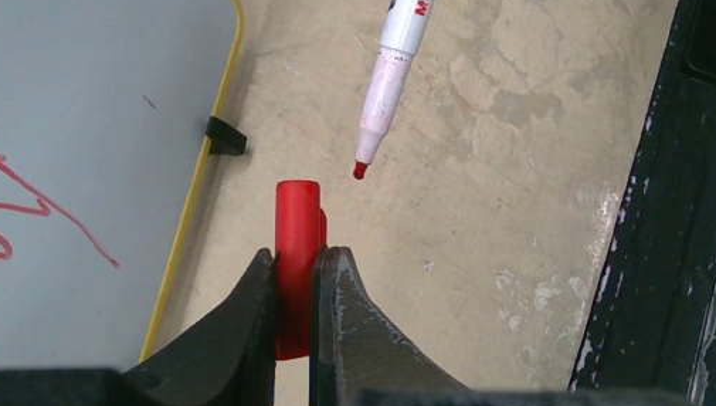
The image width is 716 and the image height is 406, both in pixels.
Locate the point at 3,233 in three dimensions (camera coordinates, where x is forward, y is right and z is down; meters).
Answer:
(0.259, -0.153, 0.013)

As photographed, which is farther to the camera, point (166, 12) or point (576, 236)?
point (576, 236)

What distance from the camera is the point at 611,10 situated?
0.43m

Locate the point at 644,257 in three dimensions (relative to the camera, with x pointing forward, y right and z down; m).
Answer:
(0.376, 0.173, 0.032)

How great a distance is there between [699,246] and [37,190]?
36.9cm

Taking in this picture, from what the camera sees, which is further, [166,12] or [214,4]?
[214,4]

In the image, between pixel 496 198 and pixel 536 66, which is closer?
pixel 496 198

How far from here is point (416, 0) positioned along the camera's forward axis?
14.1 cm

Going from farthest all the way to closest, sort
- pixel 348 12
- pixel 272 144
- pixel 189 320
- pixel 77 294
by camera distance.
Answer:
1. pixel 348 12
2. pixel 272 144
3. pixel 189 320
4. pixel 77 294

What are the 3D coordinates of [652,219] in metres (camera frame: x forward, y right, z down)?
(0.383, 0.183, 0.010)

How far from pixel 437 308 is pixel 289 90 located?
0.569 feet

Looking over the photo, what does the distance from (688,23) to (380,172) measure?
0.806 feet

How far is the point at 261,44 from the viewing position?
0.42m

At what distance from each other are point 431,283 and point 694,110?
21.1 centimetres

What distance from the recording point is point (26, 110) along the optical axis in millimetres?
264

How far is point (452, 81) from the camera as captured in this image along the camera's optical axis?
1.362 feet

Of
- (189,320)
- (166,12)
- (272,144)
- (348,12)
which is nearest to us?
(166,12)

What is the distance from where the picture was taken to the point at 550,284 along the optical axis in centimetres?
37.4

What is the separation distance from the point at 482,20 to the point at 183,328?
0.29 metres

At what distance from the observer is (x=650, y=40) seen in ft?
1.40

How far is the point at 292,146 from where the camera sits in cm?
40.0

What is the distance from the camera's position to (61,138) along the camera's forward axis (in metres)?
0.28

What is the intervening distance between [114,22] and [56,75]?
4.6 centimetres
